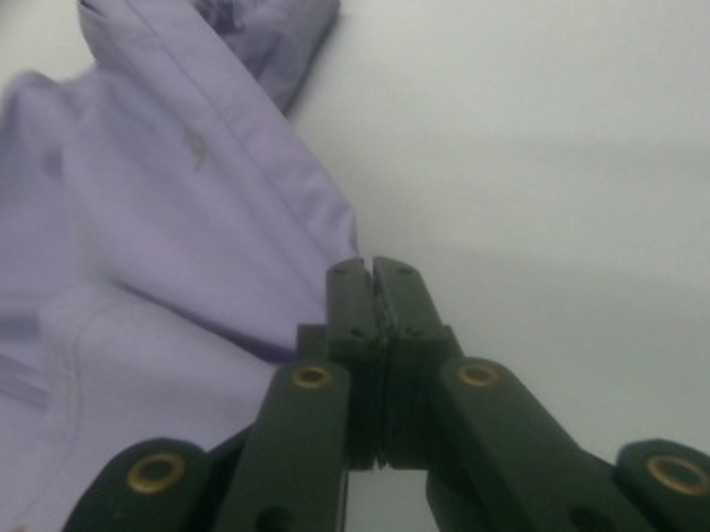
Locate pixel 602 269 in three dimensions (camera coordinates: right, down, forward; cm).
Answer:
(7.9, 0.1, 15.9)

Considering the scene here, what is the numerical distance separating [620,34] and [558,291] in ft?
0.37

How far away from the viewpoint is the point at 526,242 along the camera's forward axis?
171 mm

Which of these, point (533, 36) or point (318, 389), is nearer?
point (318, 389)

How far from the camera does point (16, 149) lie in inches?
10.21

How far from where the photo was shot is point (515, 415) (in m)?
0.06

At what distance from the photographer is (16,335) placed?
218 mm

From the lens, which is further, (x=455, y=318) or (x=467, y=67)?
(x=467, y=67)

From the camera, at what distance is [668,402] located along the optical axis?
0.14 meters

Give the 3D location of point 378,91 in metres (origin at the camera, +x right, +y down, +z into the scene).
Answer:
(0.010, -0.080, 0.222)

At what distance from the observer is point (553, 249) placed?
0.547 feet

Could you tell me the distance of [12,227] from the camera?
0.829ft

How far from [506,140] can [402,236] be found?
0.181ft

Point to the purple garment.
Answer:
(165, 222)

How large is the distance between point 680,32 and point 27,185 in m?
0.32

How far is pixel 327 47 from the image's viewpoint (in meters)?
0.25

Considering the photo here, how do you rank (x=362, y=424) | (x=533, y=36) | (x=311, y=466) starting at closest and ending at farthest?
(x=311, y=466) → (x=362, y=424) → (x=533, y=36)

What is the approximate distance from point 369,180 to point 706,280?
0.12m
